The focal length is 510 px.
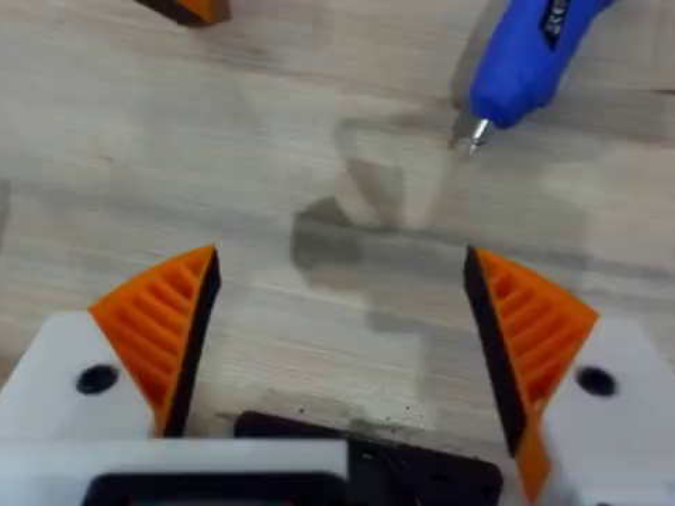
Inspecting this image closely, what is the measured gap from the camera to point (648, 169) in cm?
33.2

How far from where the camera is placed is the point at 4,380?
1.362ft

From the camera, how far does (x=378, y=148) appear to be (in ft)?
1.14

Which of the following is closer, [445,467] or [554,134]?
[554,134]

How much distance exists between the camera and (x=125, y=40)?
1.143ft

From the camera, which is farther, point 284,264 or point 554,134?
point 284,264

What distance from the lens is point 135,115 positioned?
1.175 ft

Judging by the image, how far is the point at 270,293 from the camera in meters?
0.38

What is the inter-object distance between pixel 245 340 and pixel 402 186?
16.3 centimetres

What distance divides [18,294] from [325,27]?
11.97 inches

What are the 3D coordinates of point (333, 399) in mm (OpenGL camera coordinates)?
(-3, -111, -389)

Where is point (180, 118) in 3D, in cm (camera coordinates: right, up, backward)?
(-10.9, 9.3, -35.5)

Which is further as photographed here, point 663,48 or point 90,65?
point 90,65

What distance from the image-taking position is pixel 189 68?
34.8cm

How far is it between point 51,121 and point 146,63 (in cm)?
8.3

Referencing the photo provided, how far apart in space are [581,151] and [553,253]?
70mm

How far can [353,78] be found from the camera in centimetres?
33.9

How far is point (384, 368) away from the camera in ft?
1.24

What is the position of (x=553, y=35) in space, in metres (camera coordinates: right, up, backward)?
(0.119, 0.121, -0.282)

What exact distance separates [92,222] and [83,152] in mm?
51

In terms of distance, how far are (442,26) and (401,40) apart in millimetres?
27
